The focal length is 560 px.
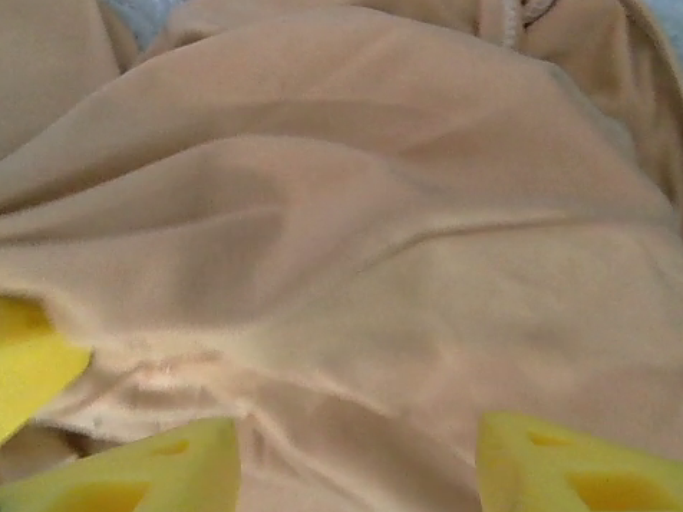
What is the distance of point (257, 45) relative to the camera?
0.146 meters

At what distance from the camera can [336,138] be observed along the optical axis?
14.7 centimetres

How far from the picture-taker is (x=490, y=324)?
0.129 meters

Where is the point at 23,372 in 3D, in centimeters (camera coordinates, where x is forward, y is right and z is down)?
(12.4, -6.9, 2.5)

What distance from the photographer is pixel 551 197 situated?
0.123 meters

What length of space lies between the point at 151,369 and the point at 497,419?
9.7 cm

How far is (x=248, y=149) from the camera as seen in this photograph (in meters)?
0.131

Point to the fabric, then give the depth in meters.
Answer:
[392, 215], 0.117 meters

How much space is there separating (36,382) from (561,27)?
0.174 m

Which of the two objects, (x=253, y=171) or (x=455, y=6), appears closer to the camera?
(x=253, y=171)

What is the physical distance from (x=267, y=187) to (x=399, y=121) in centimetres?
4.0

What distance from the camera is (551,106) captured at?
13.5cm

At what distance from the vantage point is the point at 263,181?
0.130 m

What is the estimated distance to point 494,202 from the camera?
0.119 m

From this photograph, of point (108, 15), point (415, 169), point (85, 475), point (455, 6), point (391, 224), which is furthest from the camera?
point (108, 15)

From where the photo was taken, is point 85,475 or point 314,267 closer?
point 85,475

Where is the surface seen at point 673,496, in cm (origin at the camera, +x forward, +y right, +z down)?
(6.4, 3.8, 2.8)

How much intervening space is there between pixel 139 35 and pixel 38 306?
0.130m
